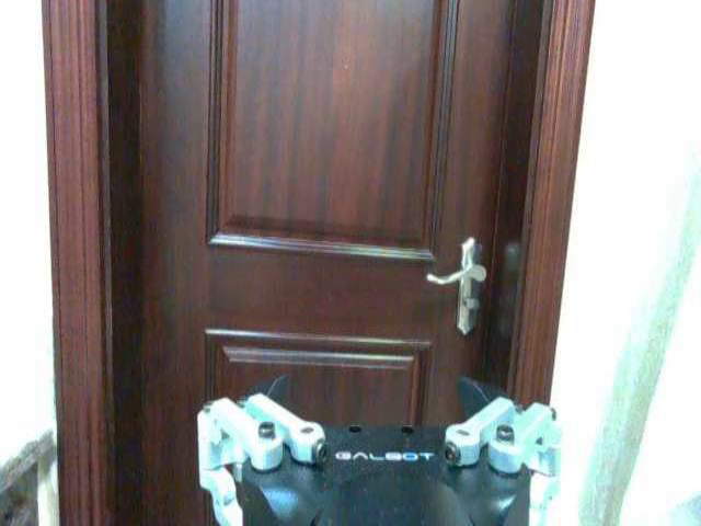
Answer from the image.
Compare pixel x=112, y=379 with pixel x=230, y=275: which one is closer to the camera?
Pixel x=112, y=379
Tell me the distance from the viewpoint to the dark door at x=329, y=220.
0.681 m
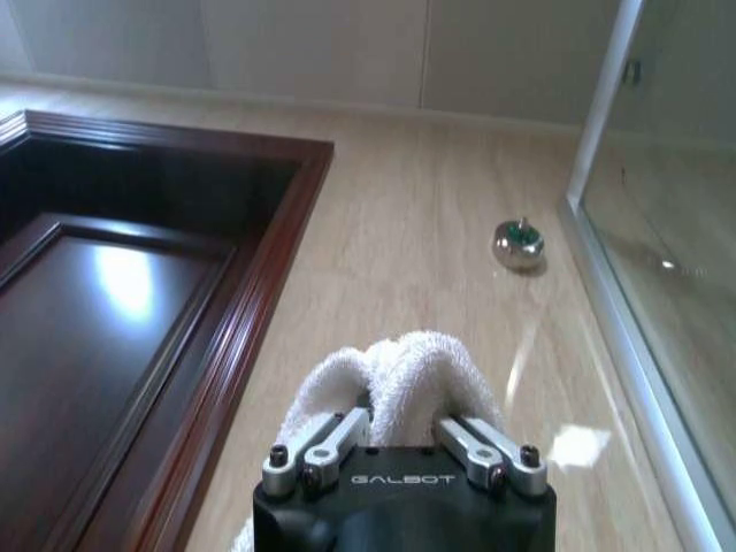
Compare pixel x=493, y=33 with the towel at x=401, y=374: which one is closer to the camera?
The towel at x=401, y=374
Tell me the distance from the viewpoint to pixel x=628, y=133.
0.625 m
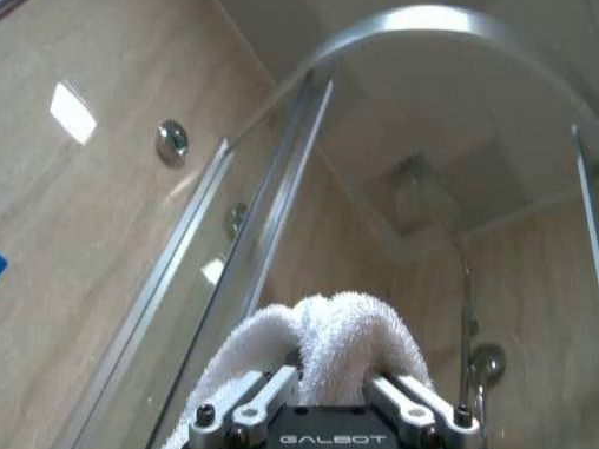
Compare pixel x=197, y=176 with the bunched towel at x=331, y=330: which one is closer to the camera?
The bunched towel at x=331, y=330
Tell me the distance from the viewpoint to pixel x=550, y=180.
1.255 m
